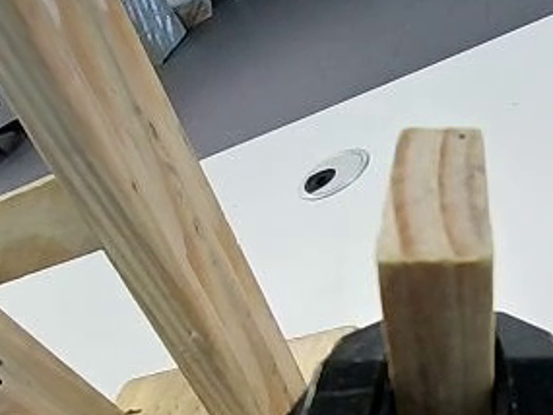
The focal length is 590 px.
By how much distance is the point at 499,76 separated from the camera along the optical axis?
407mm

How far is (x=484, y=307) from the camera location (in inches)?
2.42

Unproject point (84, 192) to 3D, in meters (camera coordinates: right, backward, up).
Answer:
(-0.047, -0.172, 0.003)

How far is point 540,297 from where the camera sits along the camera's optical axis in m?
0.234

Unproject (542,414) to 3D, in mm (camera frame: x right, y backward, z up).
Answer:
(29, -58, -22)

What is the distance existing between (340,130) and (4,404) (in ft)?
1.030

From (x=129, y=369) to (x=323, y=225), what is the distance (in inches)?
5.99

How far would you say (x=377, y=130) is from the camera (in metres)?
0.456

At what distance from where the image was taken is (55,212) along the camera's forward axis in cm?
19.6

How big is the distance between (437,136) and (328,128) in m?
0.432

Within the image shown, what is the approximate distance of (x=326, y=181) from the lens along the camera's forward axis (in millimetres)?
441

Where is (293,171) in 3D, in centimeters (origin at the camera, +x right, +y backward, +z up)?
(1.5, -48.7, 2.8)

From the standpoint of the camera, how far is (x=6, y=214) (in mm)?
207

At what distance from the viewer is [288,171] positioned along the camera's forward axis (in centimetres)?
49.2

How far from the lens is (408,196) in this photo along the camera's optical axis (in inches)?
2.82

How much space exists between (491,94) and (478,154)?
34.6 cm
